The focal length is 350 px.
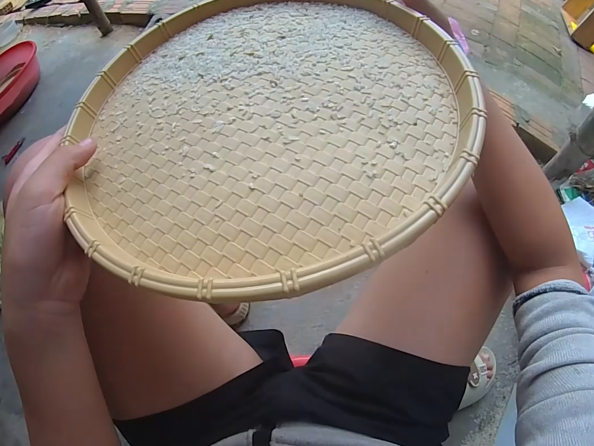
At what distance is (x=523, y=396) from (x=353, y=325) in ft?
0.71

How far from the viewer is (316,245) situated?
159 millimetres

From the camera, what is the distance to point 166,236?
171mm

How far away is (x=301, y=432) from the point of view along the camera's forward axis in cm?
28.0

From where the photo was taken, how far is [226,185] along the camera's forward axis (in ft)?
0.59

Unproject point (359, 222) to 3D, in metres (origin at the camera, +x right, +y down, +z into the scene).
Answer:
(0.029, 0.000, 0.162)

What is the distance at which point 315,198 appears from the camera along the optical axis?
0.554 ft

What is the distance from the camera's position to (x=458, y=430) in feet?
1.87

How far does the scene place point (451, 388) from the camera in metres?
0.33

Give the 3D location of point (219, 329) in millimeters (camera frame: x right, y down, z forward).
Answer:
(-84, 114, 355)

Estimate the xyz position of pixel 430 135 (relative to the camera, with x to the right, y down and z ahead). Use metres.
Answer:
(0.074, -0.051, 0.182)

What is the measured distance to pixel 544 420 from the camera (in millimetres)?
168

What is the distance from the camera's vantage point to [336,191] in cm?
17.0
